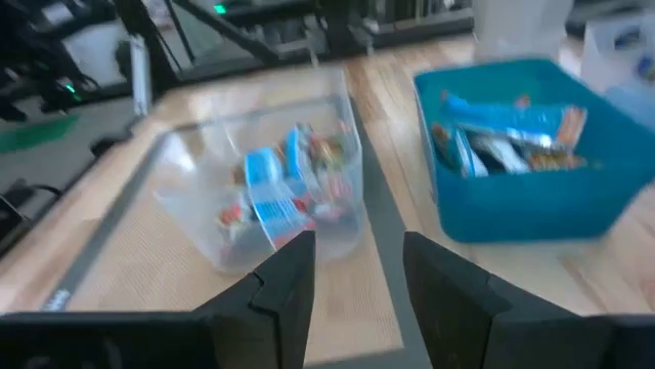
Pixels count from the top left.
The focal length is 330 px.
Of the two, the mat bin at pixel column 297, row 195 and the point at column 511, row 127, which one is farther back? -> the point at column 511, row 127
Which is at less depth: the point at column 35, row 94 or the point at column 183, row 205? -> the point at column 183, row 205
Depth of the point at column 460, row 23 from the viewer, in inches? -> 25.2 inches
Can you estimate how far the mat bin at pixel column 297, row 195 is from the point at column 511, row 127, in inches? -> 7.7 inches
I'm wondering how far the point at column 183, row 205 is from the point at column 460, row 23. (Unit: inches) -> 25.4 inches
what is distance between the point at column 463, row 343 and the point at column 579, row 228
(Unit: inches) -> 7.9 inches
